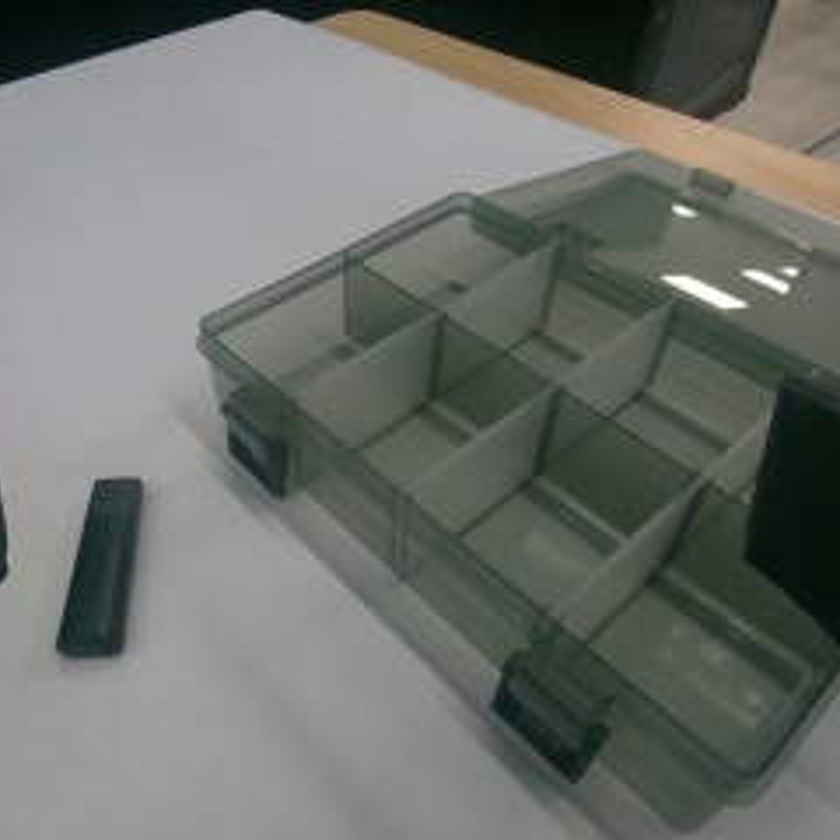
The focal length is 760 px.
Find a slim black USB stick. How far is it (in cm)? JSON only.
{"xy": [92, 628], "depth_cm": 21.1}
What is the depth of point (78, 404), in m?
0.29
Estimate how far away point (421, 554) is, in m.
0.20
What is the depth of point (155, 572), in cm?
23.3
